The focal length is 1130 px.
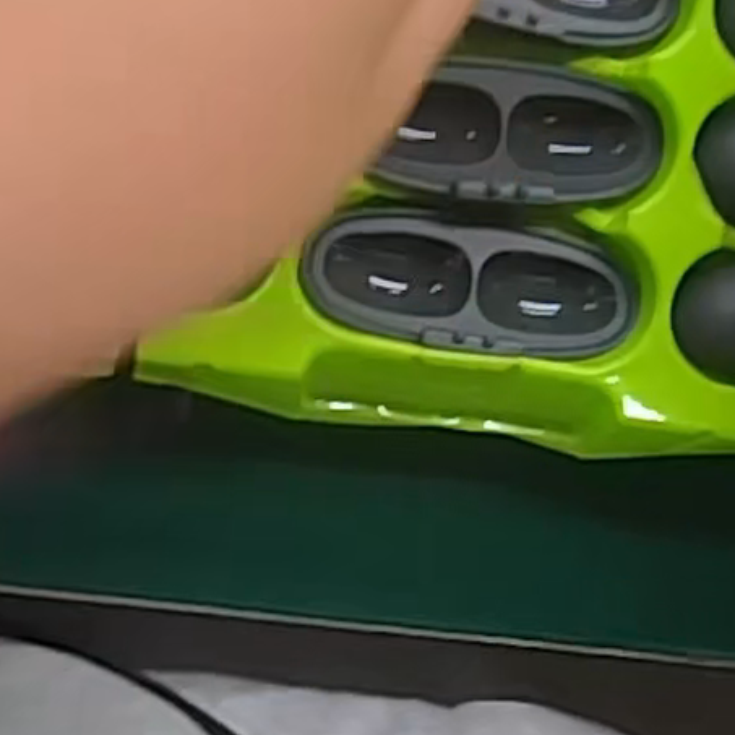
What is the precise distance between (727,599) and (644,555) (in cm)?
2.3

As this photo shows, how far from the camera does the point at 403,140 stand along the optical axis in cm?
21.8

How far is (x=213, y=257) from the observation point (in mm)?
136

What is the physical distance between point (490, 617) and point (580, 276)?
110 mm

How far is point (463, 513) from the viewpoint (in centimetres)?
30.5

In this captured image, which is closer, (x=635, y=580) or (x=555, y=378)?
(x=555, y=378)

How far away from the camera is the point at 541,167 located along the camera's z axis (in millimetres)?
221

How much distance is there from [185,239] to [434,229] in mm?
103

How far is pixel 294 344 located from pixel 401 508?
0.327 feet

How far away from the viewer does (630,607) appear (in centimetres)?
30.1

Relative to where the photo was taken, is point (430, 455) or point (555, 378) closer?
point (555, 378)

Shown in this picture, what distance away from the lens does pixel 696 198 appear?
0.716 feet

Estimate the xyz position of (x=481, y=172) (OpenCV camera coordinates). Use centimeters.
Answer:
(2.3, -3.9, 21.9)

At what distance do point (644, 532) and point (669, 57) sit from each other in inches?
5.29

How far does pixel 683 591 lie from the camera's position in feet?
0.974

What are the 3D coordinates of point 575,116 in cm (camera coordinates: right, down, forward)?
(4.3, -5.2, 22.6)

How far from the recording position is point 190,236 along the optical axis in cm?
13.2

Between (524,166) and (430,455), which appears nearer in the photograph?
(524,166)

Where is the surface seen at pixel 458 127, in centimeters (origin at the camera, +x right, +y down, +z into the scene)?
(1.8, -4.8, 21.9)

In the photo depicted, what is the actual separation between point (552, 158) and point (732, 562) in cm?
12.8

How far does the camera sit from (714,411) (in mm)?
225
